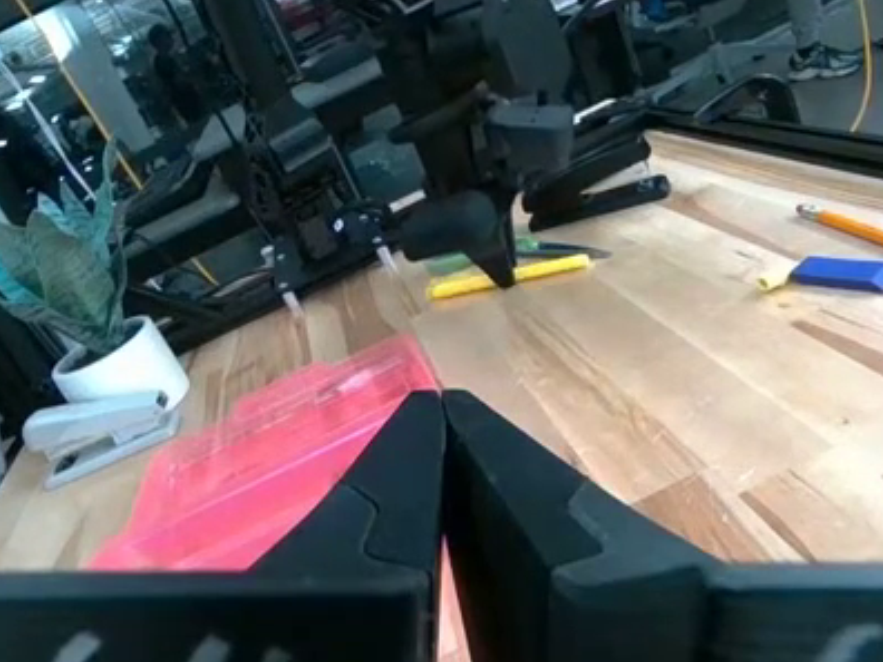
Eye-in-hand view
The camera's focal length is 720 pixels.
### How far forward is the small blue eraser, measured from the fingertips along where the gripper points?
approximately 261 millimetres

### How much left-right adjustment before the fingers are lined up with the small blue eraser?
right 246 millimetres

